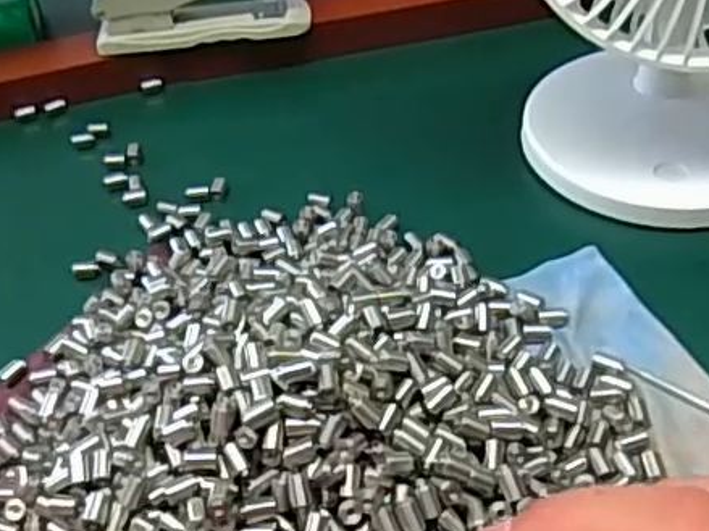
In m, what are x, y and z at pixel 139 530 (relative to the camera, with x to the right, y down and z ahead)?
(-0.071, 0.087, 0.297)

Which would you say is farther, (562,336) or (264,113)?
(264,113)

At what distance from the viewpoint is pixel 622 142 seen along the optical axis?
0.445 m

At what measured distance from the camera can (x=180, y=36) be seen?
0.532 meters

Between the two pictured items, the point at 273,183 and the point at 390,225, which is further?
the point at 273,183

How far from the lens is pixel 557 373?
1.175 feet

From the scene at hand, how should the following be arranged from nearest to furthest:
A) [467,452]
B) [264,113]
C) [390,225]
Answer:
[467,452] → [390,225] → [264,113]

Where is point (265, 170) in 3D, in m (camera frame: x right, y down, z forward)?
(-0.060, -0.063, 0.596)

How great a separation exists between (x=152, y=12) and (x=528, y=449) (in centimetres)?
34.5

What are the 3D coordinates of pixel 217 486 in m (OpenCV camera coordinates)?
(-0.045, 0.072, 0.296)

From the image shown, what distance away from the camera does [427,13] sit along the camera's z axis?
0.590 m

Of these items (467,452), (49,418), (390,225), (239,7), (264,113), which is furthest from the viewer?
(264,113)

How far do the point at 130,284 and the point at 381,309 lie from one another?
127mm

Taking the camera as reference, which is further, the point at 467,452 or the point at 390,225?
the point at 390,225

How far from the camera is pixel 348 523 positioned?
29.5 cm

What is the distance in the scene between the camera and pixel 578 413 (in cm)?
34.2

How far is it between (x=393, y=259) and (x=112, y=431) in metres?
0.151

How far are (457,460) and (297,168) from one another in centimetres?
33.0

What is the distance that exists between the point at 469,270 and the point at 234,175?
0.235 metres

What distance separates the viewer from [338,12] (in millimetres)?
597

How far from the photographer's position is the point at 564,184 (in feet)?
1.431

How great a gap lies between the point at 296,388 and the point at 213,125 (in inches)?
11.84

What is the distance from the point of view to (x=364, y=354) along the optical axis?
1.089 ft
